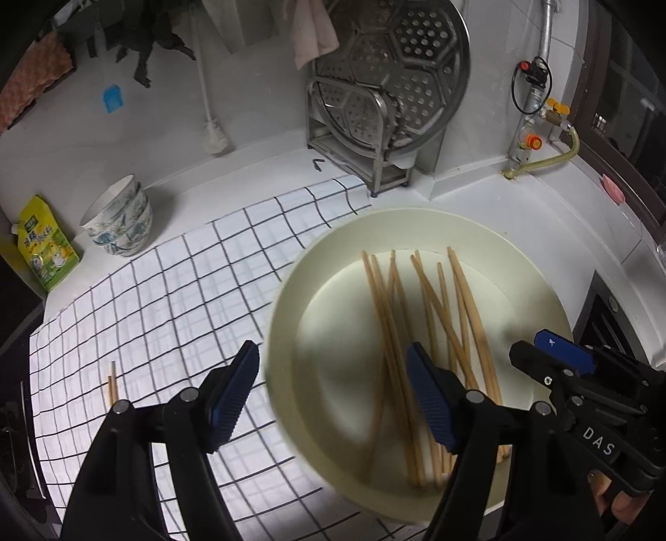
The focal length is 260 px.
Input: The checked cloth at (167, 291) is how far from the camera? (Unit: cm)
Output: 28.0 cm.
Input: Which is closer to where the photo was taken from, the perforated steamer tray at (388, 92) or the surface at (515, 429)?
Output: The surface at (515, 429).
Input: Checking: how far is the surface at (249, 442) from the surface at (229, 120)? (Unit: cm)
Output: 48.1 cm.
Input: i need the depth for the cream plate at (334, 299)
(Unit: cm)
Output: 25.2 cm.
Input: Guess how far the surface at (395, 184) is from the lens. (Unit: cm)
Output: 39.1 cm.
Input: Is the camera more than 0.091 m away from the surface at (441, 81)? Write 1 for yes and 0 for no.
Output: 1
